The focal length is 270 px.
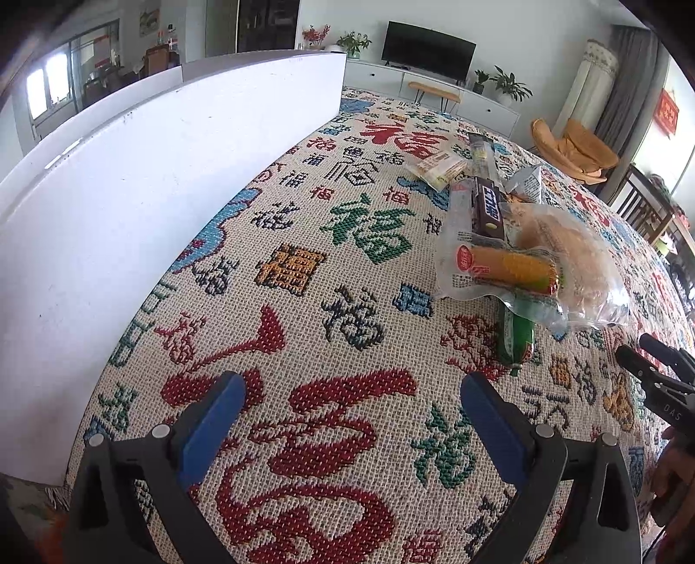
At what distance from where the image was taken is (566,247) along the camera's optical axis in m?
0.14

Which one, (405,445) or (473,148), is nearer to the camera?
(405,445)

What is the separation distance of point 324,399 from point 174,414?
0.241 ft

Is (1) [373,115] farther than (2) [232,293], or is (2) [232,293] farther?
(1) [373,115]

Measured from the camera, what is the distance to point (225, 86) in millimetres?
111

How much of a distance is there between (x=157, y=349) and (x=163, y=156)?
10.2 cm

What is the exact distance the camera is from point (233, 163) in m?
0.16

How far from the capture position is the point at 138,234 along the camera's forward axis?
10.5cm

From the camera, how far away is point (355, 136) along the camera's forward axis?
0.920 feet

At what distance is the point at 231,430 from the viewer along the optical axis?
99 millimetres

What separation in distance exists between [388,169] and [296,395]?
0.723ft

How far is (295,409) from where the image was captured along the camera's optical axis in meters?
0.11

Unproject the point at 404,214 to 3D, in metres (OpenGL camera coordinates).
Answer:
(0.041, 0.065, -0.197)

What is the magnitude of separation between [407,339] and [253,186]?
16.9 centimetres

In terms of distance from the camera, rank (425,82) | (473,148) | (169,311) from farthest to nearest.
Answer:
1. (425,82)
2. (473,148)
3. (169,311)

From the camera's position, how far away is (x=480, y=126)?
79.11 inches

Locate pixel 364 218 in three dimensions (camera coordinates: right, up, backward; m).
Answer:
(0.010, 0.058, -0.189)

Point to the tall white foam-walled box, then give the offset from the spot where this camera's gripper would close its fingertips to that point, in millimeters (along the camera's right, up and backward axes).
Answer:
(165, 182), offset (-101, 98, 20)
